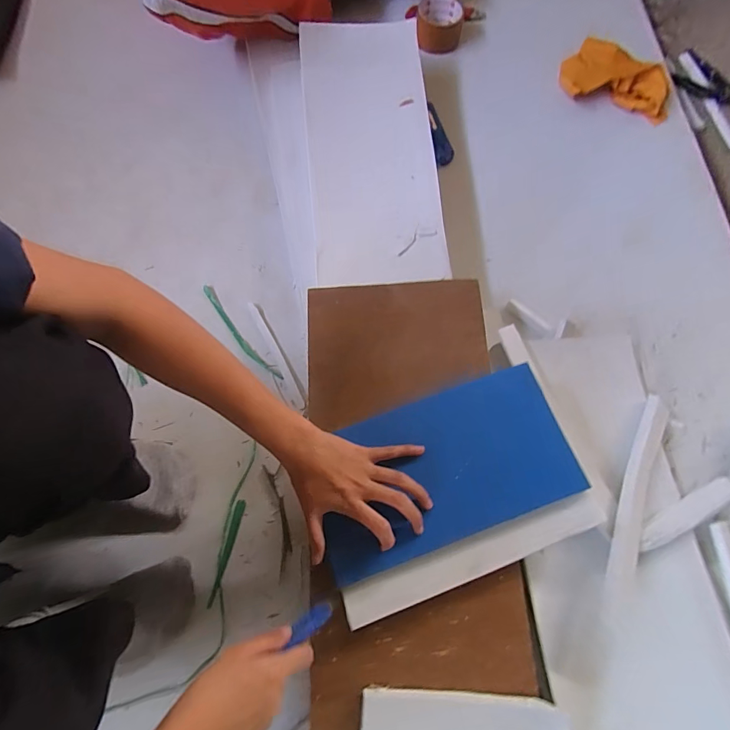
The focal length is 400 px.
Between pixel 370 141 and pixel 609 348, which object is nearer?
pixel 609 348

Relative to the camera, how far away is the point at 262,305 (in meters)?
0.593

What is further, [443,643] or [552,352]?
[552,352]

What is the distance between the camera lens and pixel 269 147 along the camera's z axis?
647 millimetres

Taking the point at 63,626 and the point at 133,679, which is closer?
the point at 63,626

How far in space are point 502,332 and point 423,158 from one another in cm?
29.5

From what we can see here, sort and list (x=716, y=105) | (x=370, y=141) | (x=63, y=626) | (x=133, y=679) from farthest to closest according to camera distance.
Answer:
(x=716, y=105) → (x=370, y=141) → (x=133, y=679) → (x=63, y=626)

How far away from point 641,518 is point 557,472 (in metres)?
0.141

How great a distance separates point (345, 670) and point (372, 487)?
0.601 ft

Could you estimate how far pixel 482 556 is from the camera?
412 millimetres

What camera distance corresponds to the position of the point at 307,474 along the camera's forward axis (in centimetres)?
39.4

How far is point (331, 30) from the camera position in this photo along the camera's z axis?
2.155ft

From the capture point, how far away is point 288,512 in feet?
1.641

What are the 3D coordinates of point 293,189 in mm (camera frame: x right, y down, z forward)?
(-111, -275, 625)

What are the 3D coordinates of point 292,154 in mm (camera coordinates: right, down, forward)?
(-116, -335, 634)

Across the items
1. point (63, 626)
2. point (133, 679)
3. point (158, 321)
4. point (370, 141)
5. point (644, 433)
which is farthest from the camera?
point (370, 141)

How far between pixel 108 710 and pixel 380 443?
15.95 inches

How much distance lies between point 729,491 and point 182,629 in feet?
2.207

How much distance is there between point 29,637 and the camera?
0.375 metres

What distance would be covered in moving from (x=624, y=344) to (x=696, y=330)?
0.129 m

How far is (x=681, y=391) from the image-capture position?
55.8cm

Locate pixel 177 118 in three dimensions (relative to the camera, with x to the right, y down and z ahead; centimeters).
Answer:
(-33.6, -44.3, 71.7)

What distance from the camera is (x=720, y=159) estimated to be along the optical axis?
78.8 cm
